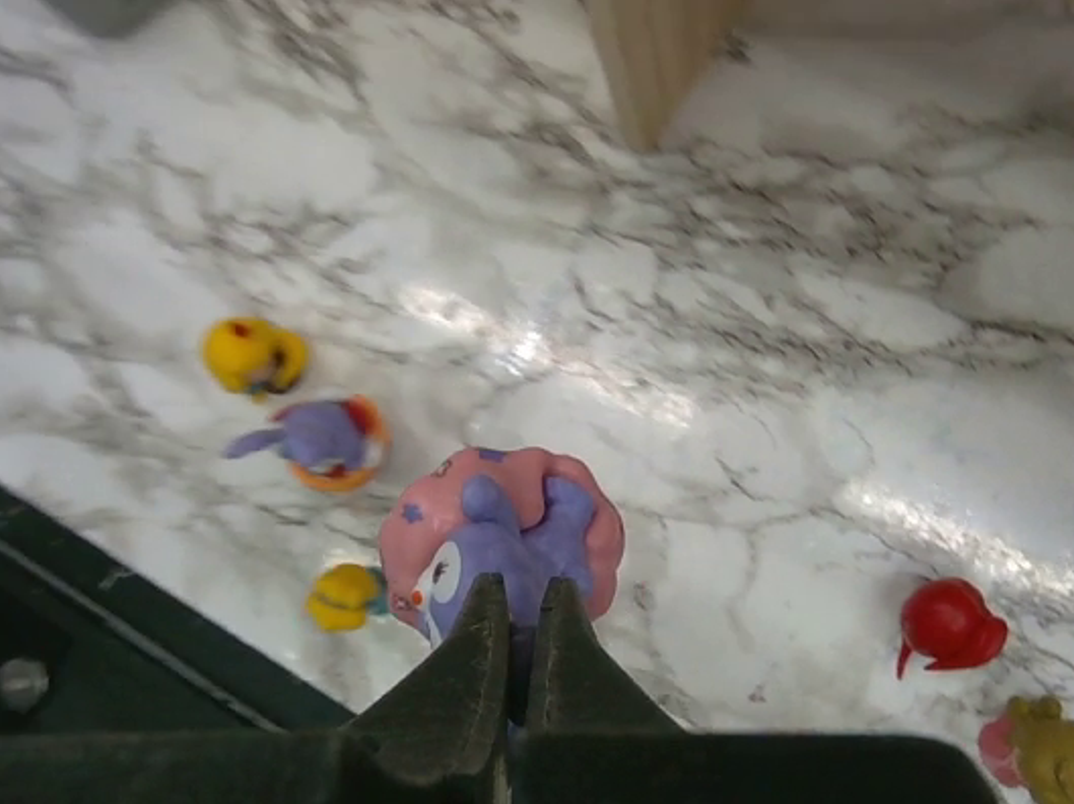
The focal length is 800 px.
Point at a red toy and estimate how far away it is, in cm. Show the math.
Location: (951, 626)
Edges: (943, 579), (954, 668)
Size in pixels = √((954 - 943)² + (668 - 579)²) = 90 px
Real size ≈ 3.4 cm
Depth = focal length × real size / size in pixels = 800 × 3.4 / 90 = 30.2 cm
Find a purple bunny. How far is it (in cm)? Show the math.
Location: (319, 437)
Edges: (288, 408), (300, 466)
Size in pixels = √((300 - 288)² + (466 - 408)²) = 59 px
Real size ≈ 2.5 cm
Depth = focal length × real size / size in pixels = 800 × 2.5 / 59 = 33.9 cm
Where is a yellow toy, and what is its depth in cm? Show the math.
Location: (256, 360)
Edges: (203, 342), (300, 372)
Size in pixels = √((300 - 203)² + (372 - 342)²) = 102 px
Real size ≈ 5.1 cm
Depth = focal length × real size / size in pixels = 800 × 5.1 / 102 = 40.0 cm
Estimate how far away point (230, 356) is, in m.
0.372
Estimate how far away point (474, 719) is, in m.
0.082
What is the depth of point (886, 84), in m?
0.371
